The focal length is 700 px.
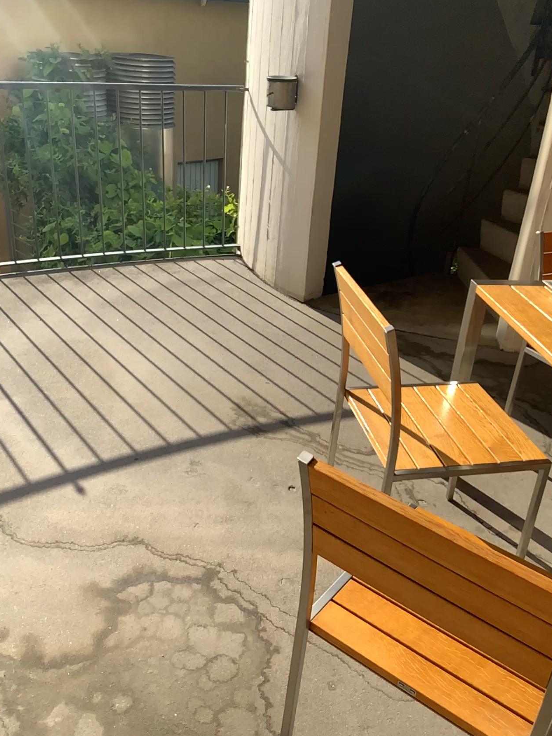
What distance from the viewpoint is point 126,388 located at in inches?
116

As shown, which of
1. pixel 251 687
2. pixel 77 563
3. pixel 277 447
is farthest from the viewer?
pixel 277 447

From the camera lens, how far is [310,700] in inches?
66.6

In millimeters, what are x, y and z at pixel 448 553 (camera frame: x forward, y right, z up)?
(992, 242, -259)

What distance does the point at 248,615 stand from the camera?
1901 mm

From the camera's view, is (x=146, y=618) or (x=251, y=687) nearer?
(x=251, y=687)

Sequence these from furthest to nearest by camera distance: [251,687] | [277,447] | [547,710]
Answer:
1. [277,447]
2. [251,687]
3. [547,710]

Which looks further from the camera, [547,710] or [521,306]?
[521,306]

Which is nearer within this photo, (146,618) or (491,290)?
(146,618)

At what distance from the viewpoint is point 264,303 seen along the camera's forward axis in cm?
383

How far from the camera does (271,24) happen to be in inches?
143

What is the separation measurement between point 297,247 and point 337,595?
2633mm

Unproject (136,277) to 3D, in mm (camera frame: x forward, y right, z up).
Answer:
(4084, -812, 530)

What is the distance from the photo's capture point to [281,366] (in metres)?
3.21

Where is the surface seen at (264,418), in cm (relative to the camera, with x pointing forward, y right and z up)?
(282, -4, -20)

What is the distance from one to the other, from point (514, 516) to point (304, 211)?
2.01m

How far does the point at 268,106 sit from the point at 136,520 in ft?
8.35

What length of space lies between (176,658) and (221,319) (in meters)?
2.08

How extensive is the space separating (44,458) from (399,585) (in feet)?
5.52

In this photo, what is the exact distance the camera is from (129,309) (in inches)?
143

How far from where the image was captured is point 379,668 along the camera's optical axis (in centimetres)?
128

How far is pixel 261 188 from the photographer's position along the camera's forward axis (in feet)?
13.4

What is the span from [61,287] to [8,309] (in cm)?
38
